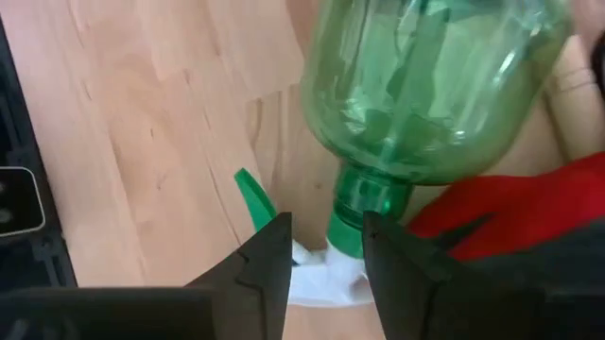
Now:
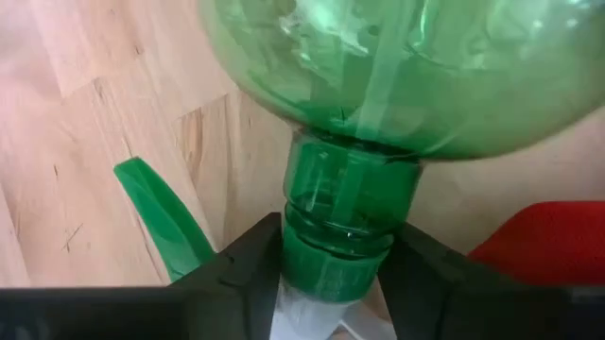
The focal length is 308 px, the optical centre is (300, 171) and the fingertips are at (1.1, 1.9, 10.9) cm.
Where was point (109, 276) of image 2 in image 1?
[188, 209]
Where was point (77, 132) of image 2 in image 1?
[168, 106]
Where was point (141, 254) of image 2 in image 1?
[211, 194]
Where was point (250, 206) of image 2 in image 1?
[292, 165]
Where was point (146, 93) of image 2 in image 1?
[221, 83]
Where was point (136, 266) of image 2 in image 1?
[208, 202]
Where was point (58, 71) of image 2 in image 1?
[156, 61]
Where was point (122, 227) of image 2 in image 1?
[198, 174]
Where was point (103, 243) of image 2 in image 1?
[185, 185]
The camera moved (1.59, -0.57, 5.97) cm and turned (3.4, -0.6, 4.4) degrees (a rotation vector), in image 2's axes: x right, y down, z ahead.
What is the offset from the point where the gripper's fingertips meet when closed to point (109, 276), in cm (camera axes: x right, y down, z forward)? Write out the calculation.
In image 1: (188, 209)
Lens distortion: small
With the camera's turn undone = (188, 209) rotated by (-3.4, 0.6, -4.4) degrees = (195, 236)
Shift in x = 195 - 109 = 86 px
Pixels from centre = 195 - 300 = -105 px
Depth = (focal length · move right - pixels from centre · move ahead) / shift = (308 · 1.59 - (-105) · 5.97) / 86 = (489.72 - (-626.85)) / 86 = 1116.57 / 86 = 13.0 cm
Right of the camera ≈ -8.2 cm
Down from the camera ≈ 4.5 cm
From the fingertips = (right, down, depth) - fingertips = (-8.2, 4.5, 13.0) - (1.1, 1.9, 10.9) = (-9.3, 2.6, 2.1) cm
Between the fingers? no
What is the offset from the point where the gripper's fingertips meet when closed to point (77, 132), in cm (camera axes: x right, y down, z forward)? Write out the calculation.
In image 1: (168, 106)
Lens distortion: small
With the camera's turn undone = (168, 106) rotated by (-3.4, 0.6, -4.4) degrees = (169, 135)
Shift in x = 169 - 77 = 92 px
Pixels from centre = 169 - 300 = -131 px
Depth = (focal length · move right - pixels from centre · move ahead) / shift = (308 · 1.59 - (-131) · 5.97) / 92 = (489.72 - (-782.07)) / 92 = 1271.79 / 92 = 13.8 cm
Right of the camera = (x - centre x) · depth / focal length = (77 - 300) · 13.8 / 308 = -10.0 cm
Down from the camera = (y - centre y) · depth / focal length = (132 - 171) · 13.8 / 308 = -1.7 cm
From the fingertips = (right, down, depth) - fingertips = (-10.0, -1.7, 13.8) - (1.1, 1.9, 10.9) = (-11.1, -3.6, 2.9) cm
Between the fingers? no
